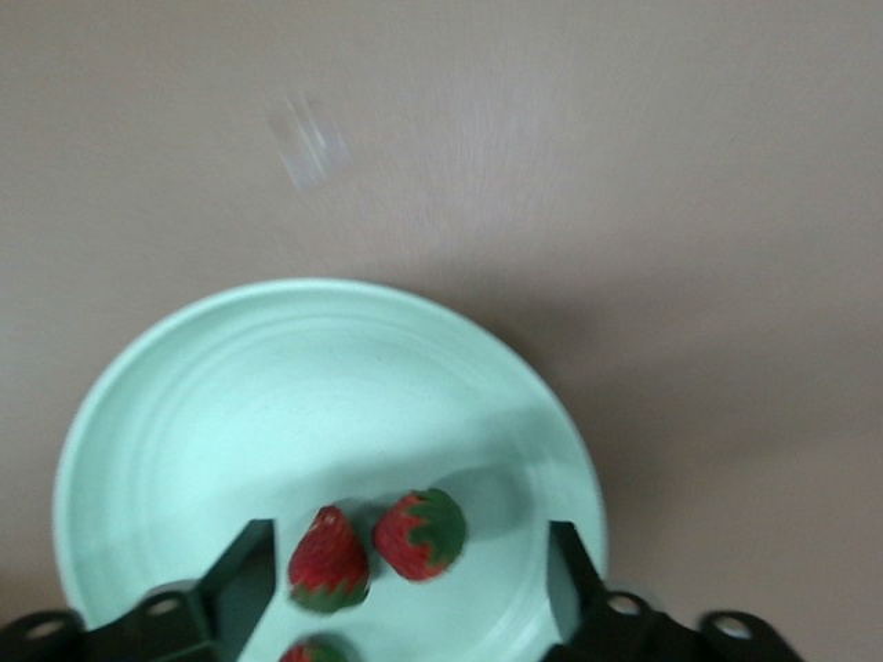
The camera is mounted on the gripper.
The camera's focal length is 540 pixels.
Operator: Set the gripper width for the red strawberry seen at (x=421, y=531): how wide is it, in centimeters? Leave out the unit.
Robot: 3
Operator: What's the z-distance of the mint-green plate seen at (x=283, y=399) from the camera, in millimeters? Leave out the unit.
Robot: 202
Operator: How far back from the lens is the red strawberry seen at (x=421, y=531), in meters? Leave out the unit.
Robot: 0.18
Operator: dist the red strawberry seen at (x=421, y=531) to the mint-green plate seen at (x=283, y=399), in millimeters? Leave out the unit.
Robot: 71
